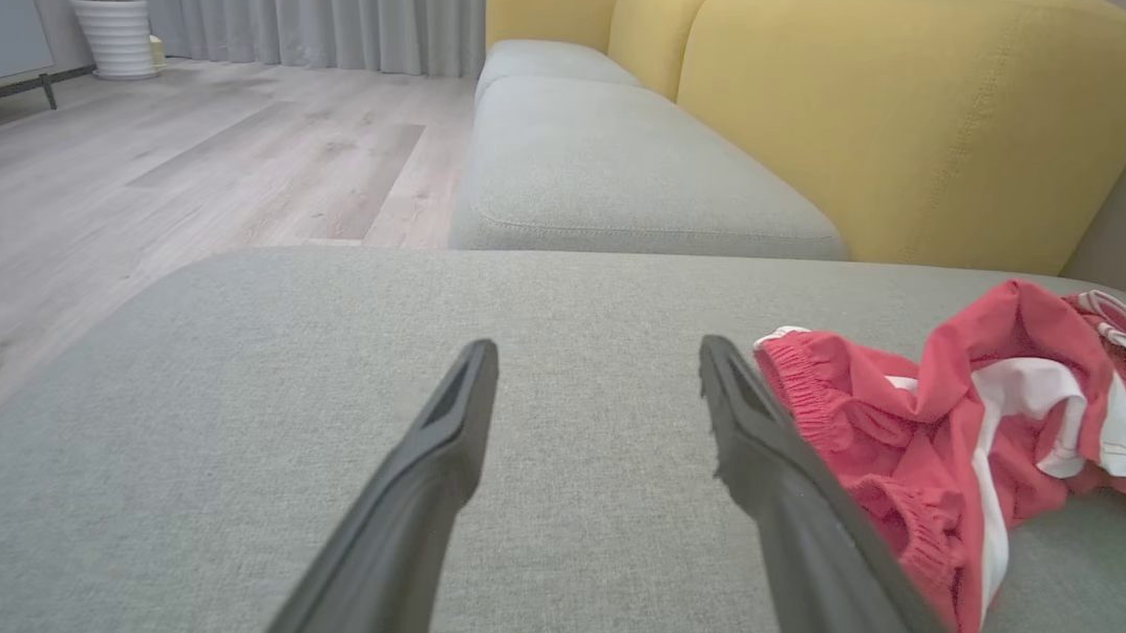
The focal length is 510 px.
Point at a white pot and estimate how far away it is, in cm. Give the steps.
Location: (112, 20)
Edges: (88, 42), (148, 32)
Size in the image = √((148 − 88)² + (42 − 32)²) = 61 px
True size ≈ 28.1 cm
Distance = focal length × true size ÷ size in the image = 510 × 28.1 ÷ 61 = 234.9 cm
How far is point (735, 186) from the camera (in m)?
0.781
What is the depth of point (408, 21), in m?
3.265
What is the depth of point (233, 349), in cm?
32.1
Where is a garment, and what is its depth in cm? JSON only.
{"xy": [960, 440], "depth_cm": 24.4}
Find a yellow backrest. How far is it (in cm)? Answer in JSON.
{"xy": [937, 99], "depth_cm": 64.1}
